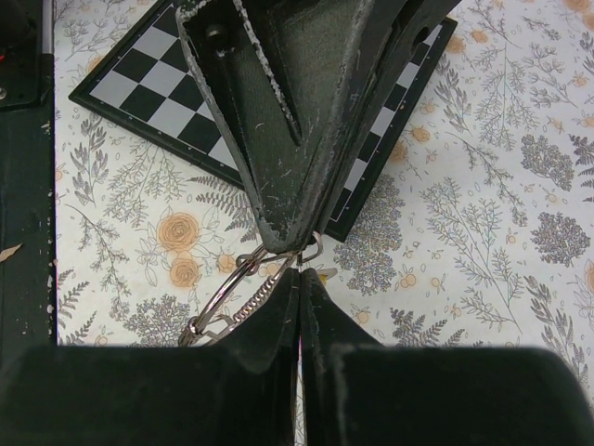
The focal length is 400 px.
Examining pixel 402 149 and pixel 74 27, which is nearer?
pixel 402 149

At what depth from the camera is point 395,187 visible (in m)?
0.42

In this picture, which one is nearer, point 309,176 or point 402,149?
point 309,176

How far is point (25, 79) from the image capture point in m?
0.43

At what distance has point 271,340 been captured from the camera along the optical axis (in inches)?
3.21

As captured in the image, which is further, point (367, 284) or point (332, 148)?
point (367, 284)

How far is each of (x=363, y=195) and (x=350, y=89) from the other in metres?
0.28

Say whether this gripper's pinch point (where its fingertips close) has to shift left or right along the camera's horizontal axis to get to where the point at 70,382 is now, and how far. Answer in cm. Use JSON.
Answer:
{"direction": "left", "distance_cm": 2.0}

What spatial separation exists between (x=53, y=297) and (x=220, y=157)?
199mm

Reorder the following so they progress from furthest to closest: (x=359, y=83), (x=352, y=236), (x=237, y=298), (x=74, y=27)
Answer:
(x=74, y=27), (x=352, y=236), (x=237, y=298), (x=359, y=83)

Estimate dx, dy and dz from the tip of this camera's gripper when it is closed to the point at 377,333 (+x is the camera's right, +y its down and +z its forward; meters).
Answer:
(0.072, 0.081, 0.217)

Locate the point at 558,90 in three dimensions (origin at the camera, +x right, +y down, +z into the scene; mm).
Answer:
(315, -159, 476)

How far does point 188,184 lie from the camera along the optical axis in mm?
408

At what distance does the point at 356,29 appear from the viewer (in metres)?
0.11

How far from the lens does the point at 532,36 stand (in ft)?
1.65

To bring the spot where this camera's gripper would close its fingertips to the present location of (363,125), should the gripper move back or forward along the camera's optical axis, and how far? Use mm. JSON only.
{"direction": "back", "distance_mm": 18}

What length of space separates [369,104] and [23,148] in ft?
1.36

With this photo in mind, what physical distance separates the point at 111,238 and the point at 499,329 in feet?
1.24

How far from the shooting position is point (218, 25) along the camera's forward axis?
129mm

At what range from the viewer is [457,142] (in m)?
0.44

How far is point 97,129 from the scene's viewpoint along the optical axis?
1.391ft

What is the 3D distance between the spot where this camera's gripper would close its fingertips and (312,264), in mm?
237

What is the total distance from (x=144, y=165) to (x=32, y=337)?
0.19 m

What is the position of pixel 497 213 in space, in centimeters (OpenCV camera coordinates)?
(20.9, -1.0, 41.5)

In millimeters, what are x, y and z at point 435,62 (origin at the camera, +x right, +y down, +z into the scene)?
(158, -182, 454)

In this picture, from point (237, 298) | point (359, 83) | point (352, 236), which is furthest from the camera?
point (352, 236)

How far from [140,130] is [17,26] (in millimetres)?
185
